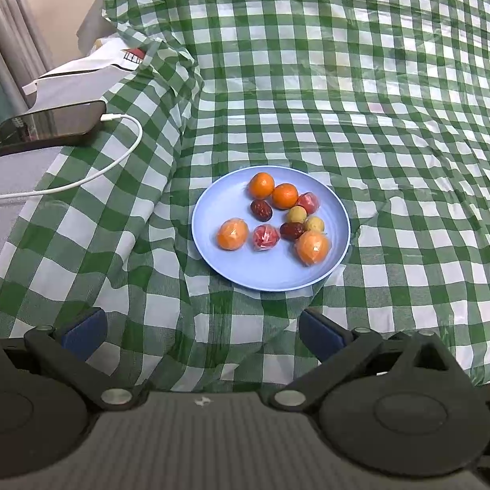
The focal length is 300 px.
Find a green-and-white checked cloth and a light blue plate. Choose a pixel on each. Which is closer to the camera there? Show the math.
Green-and-white checked cloth: pixel (352, 105), depth ≈ 52.3 cm
Light blue plate: pixel (265, 271), depth ≈ 33.6 cm
Comparison: 33.6 < 52.3
Closer to the camera: light blue plate
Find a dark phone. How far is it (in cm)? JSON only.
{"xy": [45, 127], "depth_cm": 29.2}
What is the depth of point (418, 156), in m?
0.421
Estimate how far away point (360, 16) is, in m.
0.435
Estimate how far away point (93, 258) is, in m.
0.246
